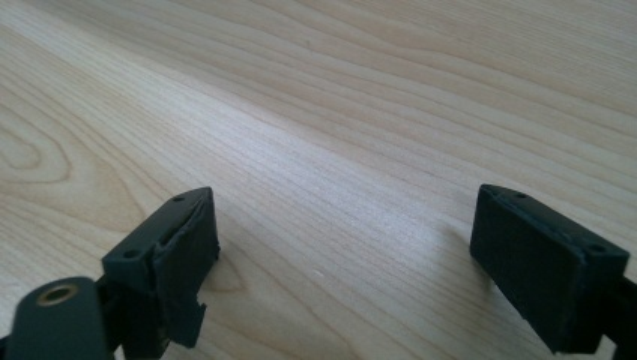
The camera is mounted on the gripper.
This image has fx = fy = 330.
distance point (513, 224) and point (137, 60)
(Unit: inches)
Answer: about 6.2 in
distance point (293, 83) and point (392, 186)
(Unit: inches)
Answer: about 2.4 in
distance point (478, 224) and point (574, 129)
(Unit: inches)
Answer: about 3.0 in
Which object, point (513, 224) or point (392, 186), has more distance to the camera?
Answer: point (392, 186)
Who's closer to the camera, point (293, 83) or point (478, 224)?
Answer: point (478, 224)
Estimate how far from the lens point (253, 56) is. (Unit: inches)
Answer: about 5.7 in
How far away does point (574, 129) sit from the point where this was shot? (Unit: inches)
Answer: about 5.0 in
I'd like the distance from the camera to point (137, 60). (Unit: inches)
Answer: about 5.7 in
